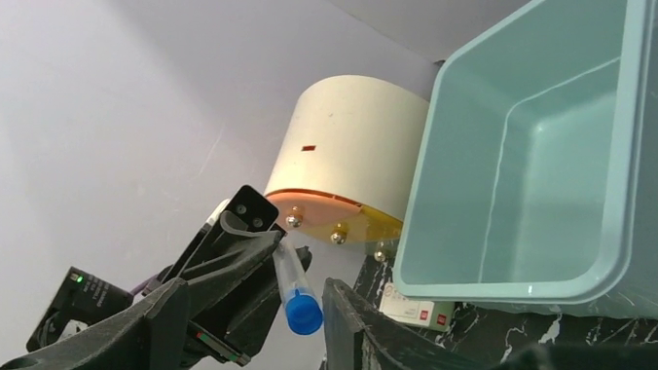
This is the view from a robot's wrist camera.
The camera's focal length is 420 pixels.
forward end effector travel left to the pale teal plastic tub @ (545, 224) = 0.220 metres
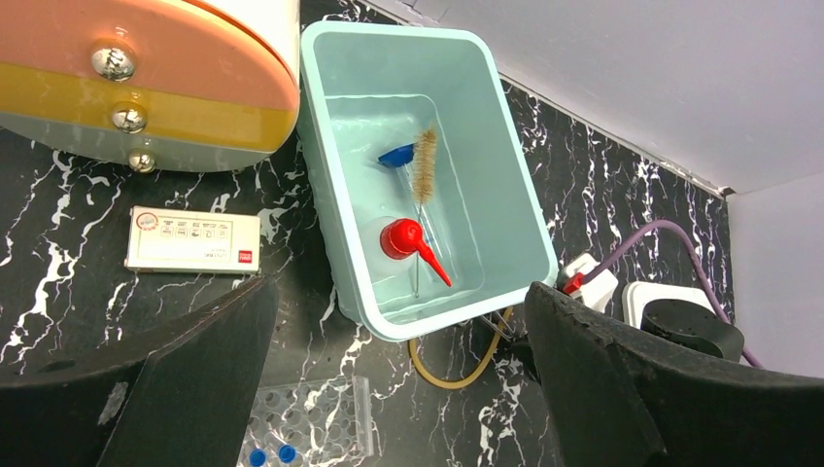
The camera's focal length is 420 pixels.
forward end effector travel left to the teal bin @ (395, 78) = 0.366 metres
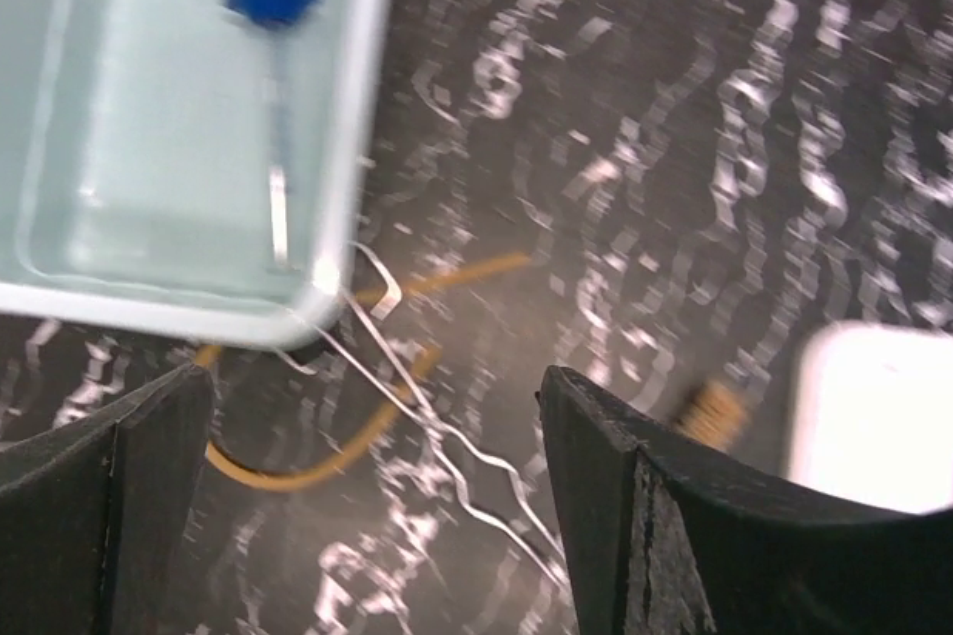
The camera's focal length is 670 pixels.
forward end effector travel left to the teal bin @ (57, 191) = 0.234 metres
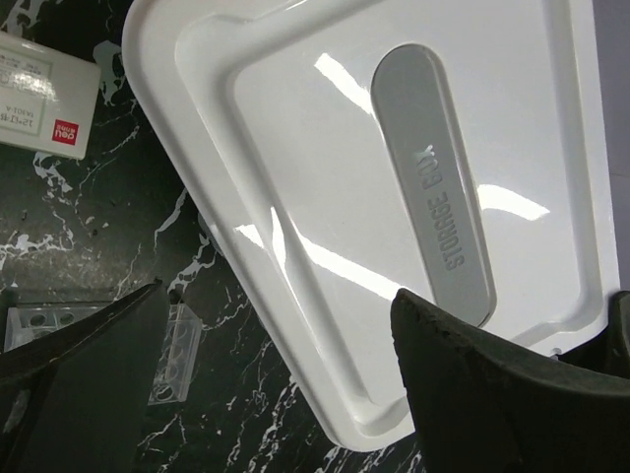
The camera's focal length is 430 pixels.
forward end effector travel left to the white lid = 0.105 metres
